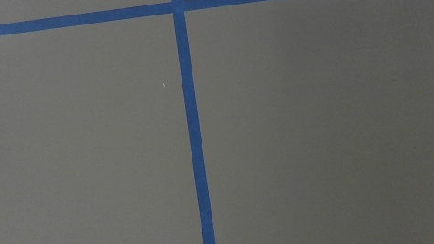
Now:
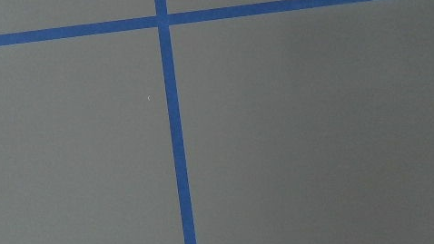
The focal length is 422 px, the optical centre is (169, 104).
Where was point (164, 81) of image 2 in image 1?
[180, 67]
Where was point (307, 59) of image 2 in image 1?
[325, 44]
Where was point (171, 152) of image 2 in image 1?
[187, 140]
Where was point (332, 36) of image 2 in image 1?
[351, 20]
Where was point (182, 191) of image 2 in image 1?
[199, 180]
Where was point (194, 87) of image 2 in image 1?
[211, 73]
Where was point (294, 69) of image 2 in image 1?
[312, 54]
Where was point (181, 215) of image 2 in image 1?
[198, 204]
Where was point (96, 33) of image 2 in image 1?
[110, 19]
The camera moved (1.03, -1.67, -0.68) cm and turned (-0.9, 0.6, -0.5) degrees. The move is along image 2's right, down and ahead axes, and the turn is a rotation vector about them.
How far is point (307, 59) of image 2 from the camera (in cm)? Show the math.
In image 1: (325, 44)
Lens distortion: small
Corrected for the turn = (325, 44) rotated by (0.9, -0.6, 0.5) degrees = (321, 39)
Shift in y = 39 - 59 = -20 px
Pixels from centre = 39 - 104 = -65 px
Depth = (focal length * move down - pixels from centre * move ahead) / shift = (422 * (-1.67) - (-65) * (-0.68)) / (-20) = (-704.74 - 44.2) / (-20) = -748.94 / (-20) = 37.4 cm
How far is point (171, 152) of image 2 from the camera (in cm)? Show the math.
In image 1: (187, 140)
Lens distortion: small
Corrected for the turn = (187, 140) rotated by (0.9, -0.6, 0.5) degrees = (182, 133)
Shift in y = 133 - 152 = -19 px
Pixels from centre = 133 - 104 = 29 px
Depth = (focal length * move down - pixels from centre * move ahead) / shift = (422 * (-1.67) - 29 * (-0.68)) / (-19) = (-704.74 - (-19.72)) / (-19) = -685.02 / (-19) = 36.1 cm
